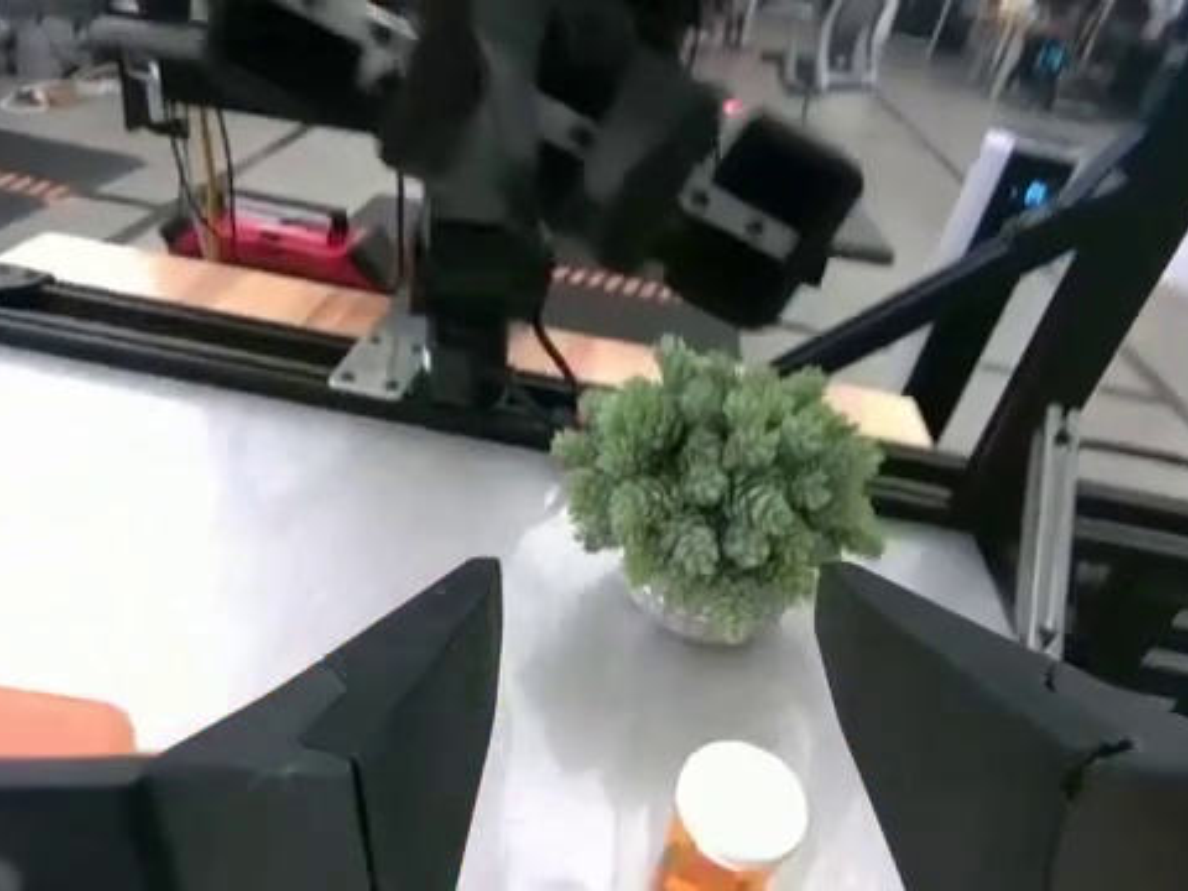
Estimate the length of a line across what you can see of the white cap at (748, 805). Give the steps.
Real size ≈ 4.5 cm
Edge pixels: (676, 805), (805, 805)
Size in pixels = 805 − 676 = 129 px
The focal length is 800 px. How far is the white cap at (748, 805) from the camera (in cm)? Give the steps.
Distance from the camera = focal length × real size ÷ size in pixels = 800 × 4.5 ÷ 129 = 27.9 cm
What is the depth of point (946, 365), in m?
1.494
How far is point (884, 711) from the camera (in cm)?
8.7
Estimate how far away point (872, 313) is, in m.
0.472
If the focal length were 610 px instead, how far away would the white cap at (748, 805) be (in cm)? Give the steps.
Distance from the camera = focal length × real size ÷ size in pixels = 610 × 4.5 ÷ 129 = 21.3 cm
